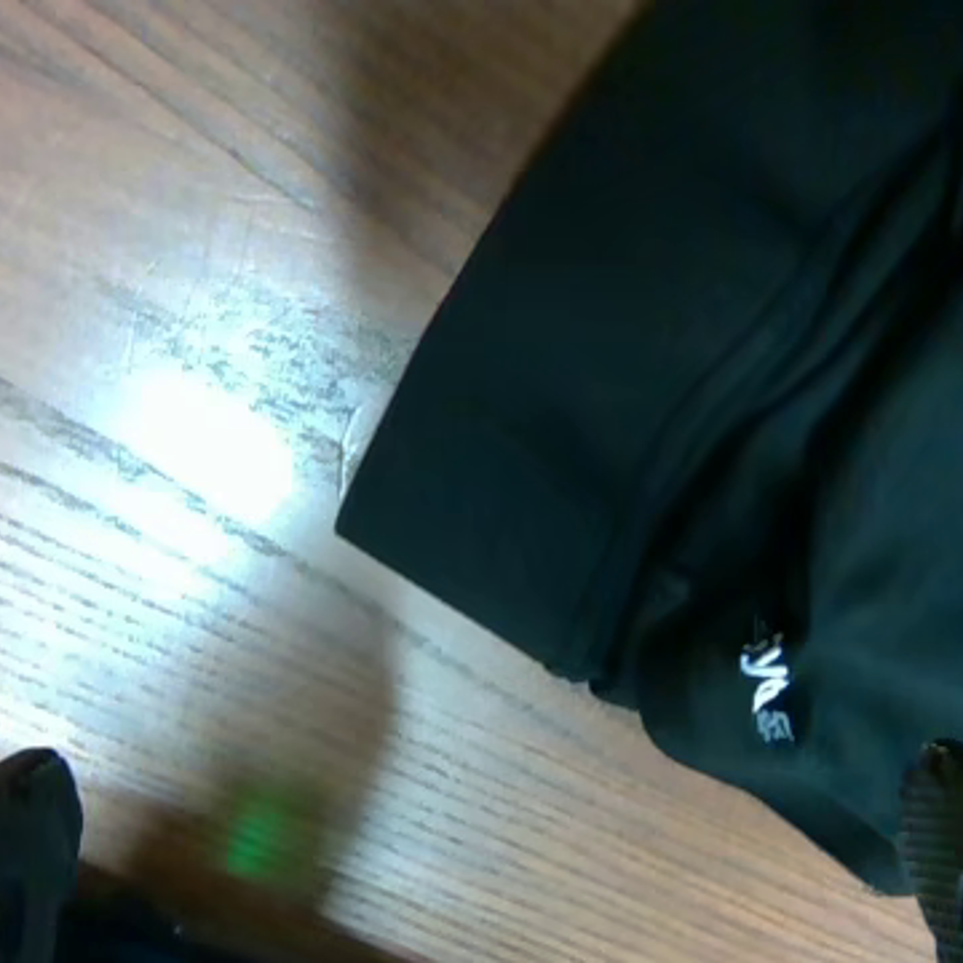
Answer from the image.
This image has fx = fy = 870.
How far in the gripper's pointing direction does the black garment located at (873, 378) lie beyond the fingertips (mm)? No need to be exact. Answer in JSON.
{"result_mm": 109}
Left or right of the claw is the black garment? Answer in JSON.
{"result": "right"}
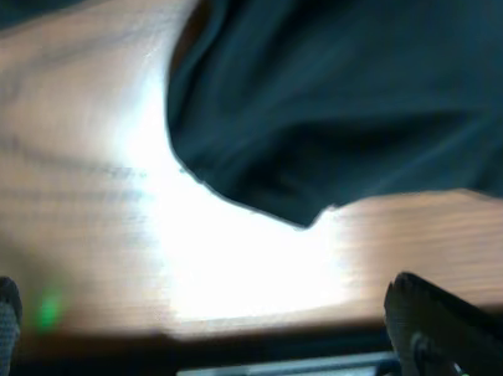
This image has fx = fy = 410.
How far in the gripper's pointing direction does the black garment located at (388, 72) lie beyond the fingertips (mm)? No need to be exact. Answer in JSON.
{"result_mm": 102}
Left or right of the claw is the black garment located at (388, 72)? Answer in JSON.
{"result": "right"}
